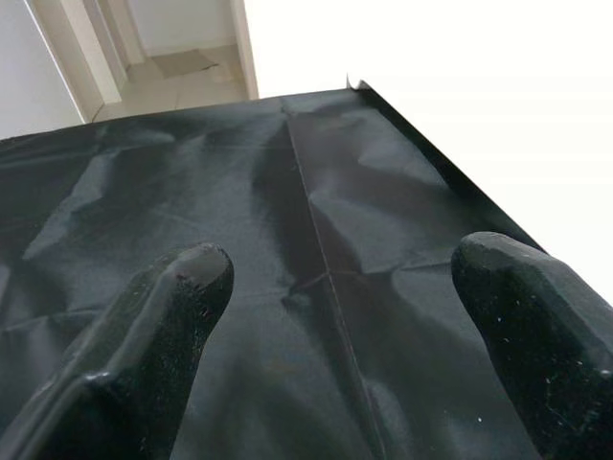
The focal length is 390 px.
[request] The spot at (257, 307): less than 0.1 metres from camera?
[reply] Nope
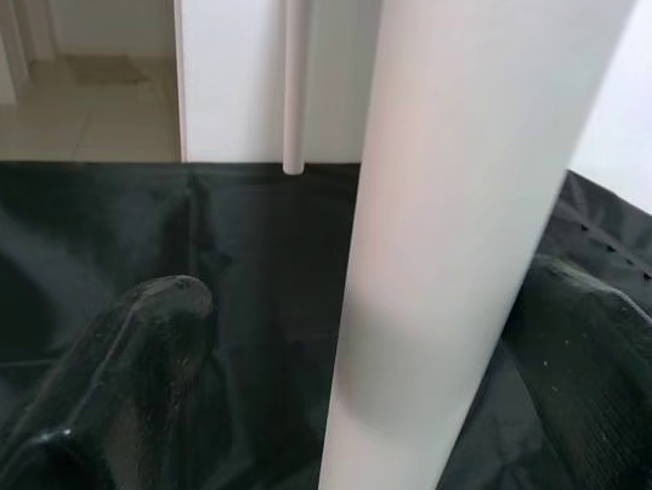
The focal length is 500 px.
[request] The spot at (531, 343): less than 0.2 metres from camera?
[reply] Yep
